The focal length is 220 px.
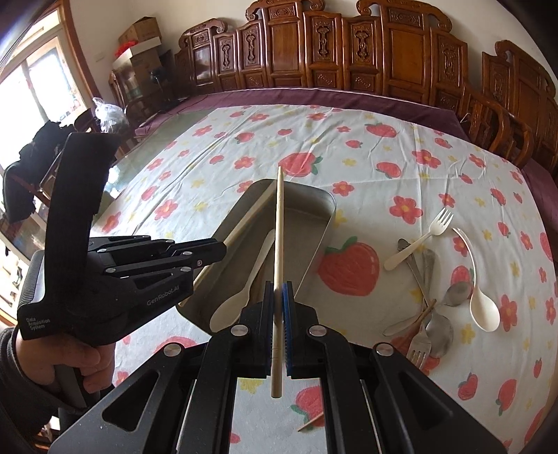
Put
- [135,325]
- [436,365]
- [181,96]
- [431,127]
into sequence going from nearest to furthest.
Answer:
[135,325] → [436,365] → [431,127] → [181,96]

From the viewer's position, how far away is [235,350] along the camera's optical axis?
0.235ft

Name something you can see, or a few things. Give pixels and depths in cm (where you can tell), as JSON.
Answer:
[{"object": "tray", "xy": [314, 251]}, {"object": "metal fork", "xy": [419, 349], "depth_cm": 16.4}, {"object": "large cream spoon", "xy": [483, 307]}, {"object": "cream fork", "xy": [439, 225], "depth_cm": 25.8}]

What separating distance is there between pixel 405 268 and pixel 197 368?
0.258m

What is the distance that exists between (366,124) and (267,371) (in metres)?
0.555

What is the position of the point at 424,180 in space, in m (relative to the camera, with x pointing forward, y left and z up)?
(0.317, -0.269, 0.100)

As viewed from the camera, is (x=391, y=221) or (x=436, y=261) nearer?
(x=436, y=261)

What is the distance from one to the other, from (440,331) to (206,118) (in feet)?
2.716

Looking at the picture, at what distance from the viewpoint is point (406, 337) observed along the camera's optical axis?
0.188 metres

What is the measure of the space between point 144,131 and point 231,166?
4.175 ft

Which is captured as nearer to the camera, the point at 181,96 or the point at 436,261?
the point at 436,261

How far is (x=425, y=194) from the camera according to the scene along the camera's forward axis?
299 millimetres

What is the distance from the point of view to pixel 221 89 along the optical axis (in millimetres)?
1294

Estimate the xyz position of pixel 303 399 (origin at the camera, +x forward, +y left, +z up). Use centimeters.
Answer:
(17.3, -2.6, -16.8)

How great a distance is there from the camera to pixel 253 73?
112.1 centimetres

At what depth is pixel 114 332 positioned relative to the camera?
7.6 cm

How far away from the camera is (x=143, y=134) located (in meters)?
1.185

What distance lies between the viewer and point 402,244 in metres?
0.255
